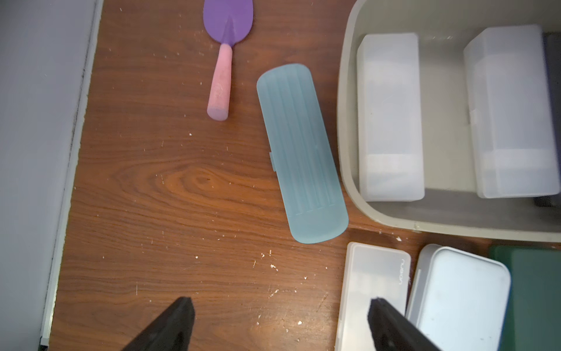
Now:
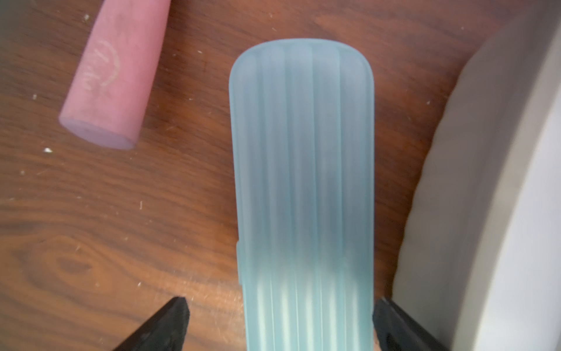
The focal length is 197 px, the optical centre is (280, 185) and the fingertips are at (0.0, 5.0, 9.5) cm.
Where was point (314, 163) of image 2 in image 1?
[295, 114]
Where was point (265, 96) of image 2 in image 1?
[270, 90]
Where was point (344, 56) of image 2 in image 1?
[296, 68]
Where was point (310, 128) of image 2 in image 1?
[291, 101]
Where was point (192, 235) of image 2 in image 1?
[250, 157]
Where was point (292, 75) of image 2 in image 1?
[278, 79]
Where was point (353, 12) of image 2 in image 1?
[300, 52]
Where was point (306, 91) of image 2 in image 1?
[285, 83]
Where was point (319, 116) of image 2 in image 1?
[293, 96]
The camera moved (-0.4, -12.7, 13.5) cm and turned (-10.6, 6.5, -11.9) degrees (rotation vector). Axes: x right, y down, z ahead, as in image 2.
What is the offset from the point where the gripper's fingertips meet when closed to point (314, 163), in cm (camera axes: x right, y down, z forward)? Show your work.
Match in image 1: (295, 114)
Lens distortion: small, but non-square pixels can throw off triangulation
Depth by eye ≈ 10.9 cm
Right of the camera = (x - centre x) · depth / focal length = (314 - 280) · 10.9 / 197 = 1.9 cm
Down from the camera = (y - centre y) · depth / focal length = (163 - 185) · 10.9 / 197 = -1.2 cm
Offset = (right, down, depth) - fingertips = (1.9, -1.2, 10.9) - (0.0, 5.0, 9.5) = (1.9, -6.2, 1.4) cm
Would closing now pinch that exact spot? no
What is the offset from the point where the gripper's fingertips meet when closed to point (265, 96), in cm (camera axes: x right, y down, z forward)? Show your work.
Match in image 1: (270, 90)
Lens distortion: small, but non-square pixels can throw off triangulation
Depth by eye ≈ 10.5 cm
Right of the camera ≈ -0.8 cm
Down from the camera ≈ -4.5 cm
Offset = (right, down, depth) - fingertips = (-0.8, -4.5, 10.5) - (0.0, 5.0, 9.5) = (-0.8, -9.5, 1.0) cm
Would closing now pinch that exact spot? no
